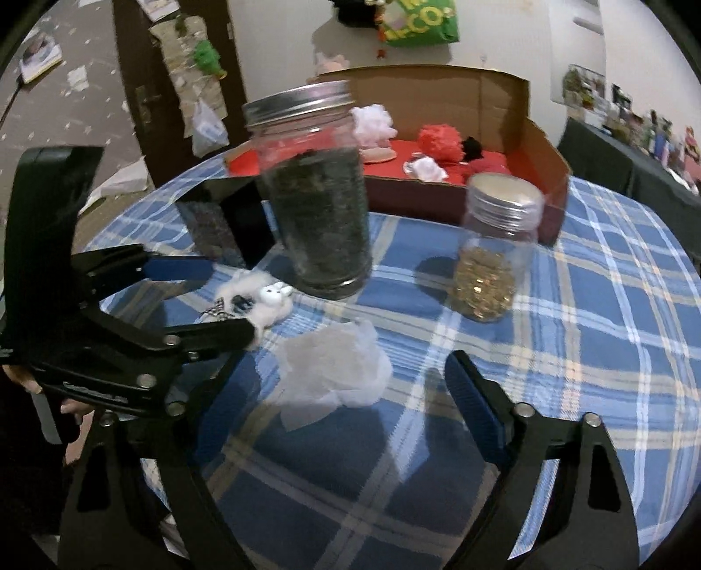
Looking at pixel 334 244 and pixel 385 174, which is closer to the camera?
pixel 334 244

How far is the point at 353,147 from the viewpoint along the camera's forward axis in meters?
0.125

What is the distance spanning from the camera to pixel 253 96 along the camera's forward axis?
1388 mm

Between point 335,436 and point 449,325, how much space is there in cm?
8.8

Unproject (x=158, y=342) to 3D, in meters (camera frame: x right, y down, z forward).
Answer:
(-0.082, 0.027, 0.094)

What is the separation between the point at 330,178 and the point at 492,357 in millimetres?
126

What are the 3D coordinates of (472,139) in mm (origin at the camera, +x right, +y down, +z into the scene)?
(177, -199, 318)

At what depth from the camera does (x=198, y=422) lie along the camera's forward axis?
2.46 inches

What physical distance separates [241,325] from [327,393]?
0.182ft

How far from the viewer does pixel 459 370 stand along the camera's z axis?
0.096 metres

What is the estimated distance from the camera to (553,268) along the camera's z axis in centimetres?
16.8

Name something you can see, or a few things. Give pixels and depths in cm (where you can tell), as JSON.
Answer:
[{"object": "white mesh puff", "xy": [337, 373]}, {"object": "cardboard box", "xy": [543, 145], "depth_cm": 20.1}]

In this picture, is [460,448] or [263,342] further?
[263,342]

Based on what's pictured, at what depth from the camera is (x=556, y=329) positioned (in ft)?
0.424

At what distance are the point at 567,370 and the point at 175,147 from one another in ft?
5.258

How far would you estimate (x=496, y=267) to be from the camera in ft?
0.404

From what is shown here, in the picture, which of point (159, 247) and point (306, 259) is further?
point (159, 247)

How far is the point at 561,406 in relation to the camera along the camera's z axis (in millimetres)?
96
